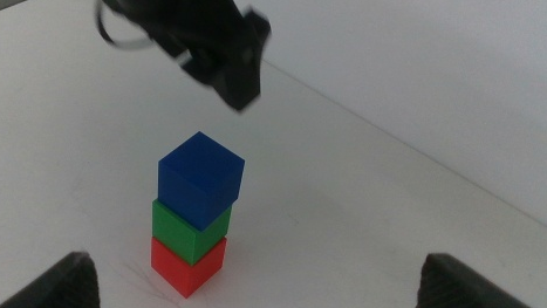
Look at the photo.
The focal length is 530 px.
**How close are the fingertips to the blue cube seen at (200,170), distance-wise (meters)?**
0.297 m

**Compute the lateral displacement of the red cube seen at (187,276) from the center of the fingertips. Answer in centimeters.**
5.0 cm left

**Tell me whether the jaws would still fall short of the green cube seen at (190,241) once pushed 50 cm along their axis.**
No

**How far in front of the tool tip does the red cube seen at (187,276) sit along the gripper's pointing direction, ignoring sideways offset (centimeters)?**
31.6 cm

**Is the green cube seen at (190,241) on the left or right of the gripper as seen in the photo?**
Left

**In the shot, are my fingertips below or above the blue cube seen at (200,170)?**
Below

